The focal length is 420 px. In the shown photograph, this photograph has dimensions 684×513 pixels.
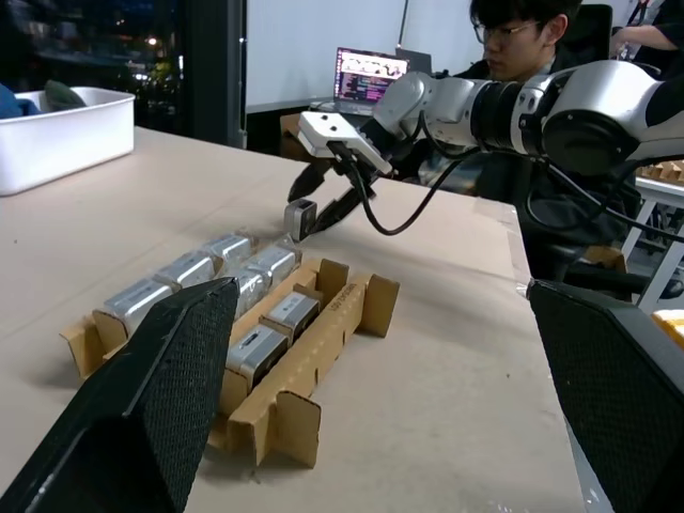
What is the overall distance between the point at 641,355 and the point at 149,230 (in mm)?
463

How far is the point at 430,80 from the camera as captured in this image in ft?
1.368

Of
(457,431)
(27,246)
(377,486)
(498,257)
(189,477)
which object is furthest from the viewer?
(498,257)

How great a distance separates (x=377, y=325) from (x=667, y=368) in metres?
0.280

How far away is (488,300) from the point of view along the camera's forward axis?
1.332ft

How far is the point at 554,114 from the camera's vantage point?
31.1cm

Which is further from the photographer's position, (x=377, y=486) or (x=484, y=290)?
(x=484, y=290)

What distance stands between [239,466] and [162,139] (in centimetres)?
70.9

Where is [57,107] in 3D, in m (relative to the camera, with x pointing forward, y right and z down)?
(0.598, -0.407, -0.220)

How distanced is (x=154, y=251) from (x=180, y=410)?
0.376 m

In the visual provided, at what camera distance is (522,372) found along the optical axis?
31.8cm

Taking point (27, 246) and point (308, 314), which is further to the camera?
point (27, 246)

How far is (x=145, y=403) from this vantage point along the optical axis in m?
0.059

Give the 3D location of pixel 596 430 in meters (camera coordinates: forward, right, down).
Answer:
(0.076, 0.046, 0.031)

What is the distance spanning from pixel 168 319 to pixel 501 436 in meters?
0.250

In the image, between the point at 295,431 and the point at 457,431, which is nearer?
the point at 295,431

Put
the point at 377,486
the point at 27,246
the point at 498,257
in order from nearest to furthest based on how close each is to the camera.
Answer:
the point at 377,486 → the point at 27,246 → the point at 498,257

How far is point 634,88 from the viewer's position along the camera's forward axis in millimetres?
290

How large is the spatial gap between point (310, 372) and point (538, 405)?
160 millimetres

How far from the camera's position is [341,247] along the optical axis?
1.524 feet

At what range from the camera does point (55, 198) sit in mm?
492

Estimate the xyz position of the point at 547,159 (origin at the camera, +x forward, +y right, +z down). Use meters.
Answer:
(0.349, 0.172, -0.084)

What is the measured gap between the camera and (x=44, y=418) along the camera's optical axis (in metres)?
0.230
